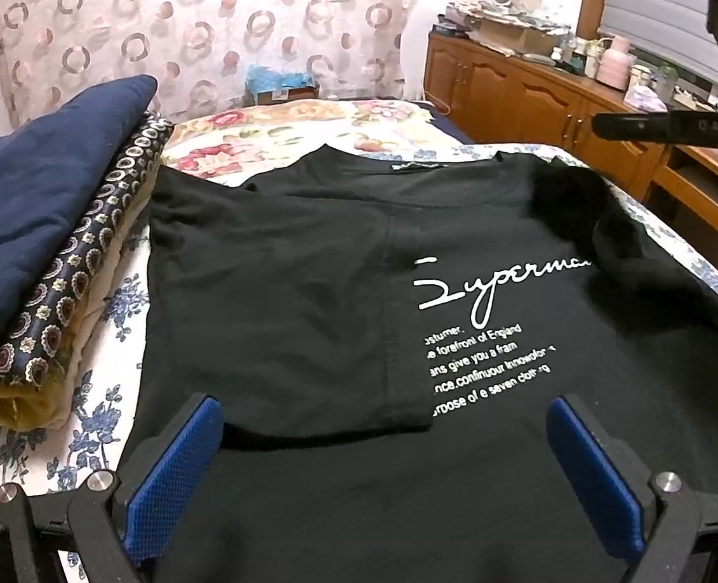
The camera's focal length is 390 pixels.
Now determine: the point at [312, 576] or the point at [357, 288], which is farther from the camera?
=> the point at [357, 288]
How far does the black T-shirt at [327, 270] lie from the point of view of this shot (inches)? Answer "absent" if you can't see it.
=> 9.7 in
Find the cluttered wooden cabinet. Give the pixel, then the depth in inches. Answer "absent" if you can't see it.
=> [551, 99], 50.5 in
